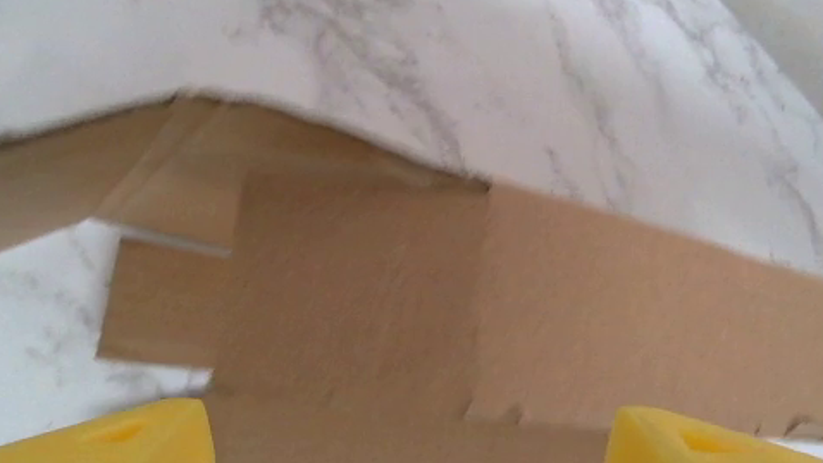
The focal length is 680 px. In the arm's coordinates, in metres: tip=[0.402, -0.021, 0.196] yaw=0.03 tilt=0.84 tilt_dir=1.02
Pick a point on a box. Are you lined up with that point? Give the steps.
Box: at (371, 300)
Where the gripper would land, going straight down: (292, 407)
Offset right in the picture: about 0.013 m
Offset up in the picture: about 0.022 m
Picture right, in the arm's axes = (cos(yaw), sin(yaw)) = (cos(0.03), sin(0.03)) = (1.000, 0.030)
Picture up, in the arm's axes = (-sin(yaw), cos(yaw)) = (-0.030, 1.000)
Move = offset right * picture right + offset up * picture up = 0.013 * (1.000, 0.030) + 0.022 * (-0.030, 1.000) = (0.012, 0.022) m
Goal = tip + move = (0.402, -0.021) + (0.012, 0.022) = (0.414, 0.001) m
Length of the move = sqrt(0.012^2 + 0.022^2) = 0.025 m
Lined up (within 0.02 m)? 0.025 >= 0.02, so no
